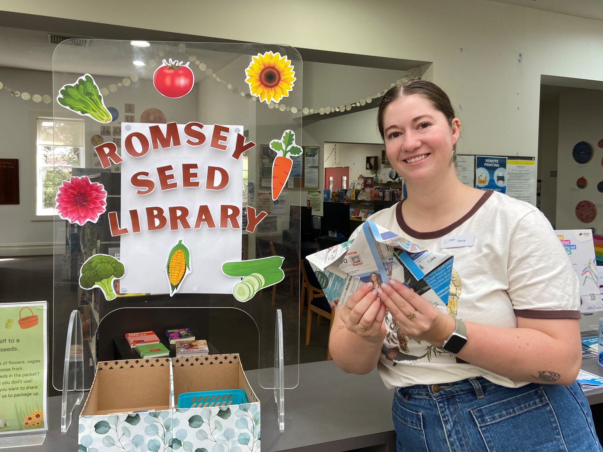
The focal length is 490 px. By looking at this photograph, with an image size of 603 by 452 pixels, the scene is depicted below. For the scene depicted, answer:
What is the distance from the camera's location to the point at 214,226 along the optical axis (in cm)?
145

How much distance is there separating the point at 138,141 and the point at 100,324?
5.30ft

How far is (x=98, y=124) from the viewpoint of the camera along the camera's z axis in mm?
1370

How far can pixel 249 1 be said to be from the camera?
3.66m

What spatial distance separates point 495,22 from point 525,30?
14.7 inches

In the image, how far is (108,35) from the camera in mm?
3513

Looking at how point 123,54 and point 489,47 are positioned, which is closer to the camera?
point 123,54

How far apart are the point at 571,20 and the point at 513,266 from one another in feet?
16.4

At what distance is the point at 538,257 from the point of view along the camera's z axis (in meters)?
1.07

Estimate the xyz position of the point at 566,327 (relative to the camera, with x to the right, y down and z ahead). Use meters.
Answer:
(0.55, 0.21, 1.06)

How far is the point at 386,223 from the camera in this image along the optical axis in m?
1.32

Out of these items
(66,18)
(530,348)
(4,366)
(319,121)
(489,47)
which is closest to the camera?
(530,348)

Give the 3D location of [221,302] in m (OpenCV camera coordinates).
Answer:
(-0.25, 0.23, 1.52)

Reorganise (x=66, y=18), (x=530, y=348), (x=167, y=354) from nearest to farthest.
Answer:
1. (x=530, y=348)
2. (x=167, y=354)
3. (x=66, y=18)

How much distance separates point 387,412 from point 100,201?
3.42 ft

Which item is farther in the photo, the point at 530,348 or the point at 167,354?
the point at 167,354

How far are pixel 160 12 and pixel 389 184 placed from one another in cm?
363

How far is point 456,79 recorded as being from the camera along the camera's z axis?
4.51m

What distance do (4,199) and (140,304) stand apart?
9.48m

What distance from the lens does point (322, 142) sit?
7.98 metres

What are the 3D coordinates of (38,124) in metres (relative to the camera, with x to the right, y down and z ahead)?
(-5.22, -2.02, 9.52)

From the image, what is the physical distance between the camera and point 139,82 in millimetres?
1403

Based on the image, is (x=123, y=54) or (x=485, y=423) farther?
(x=123, y=54)
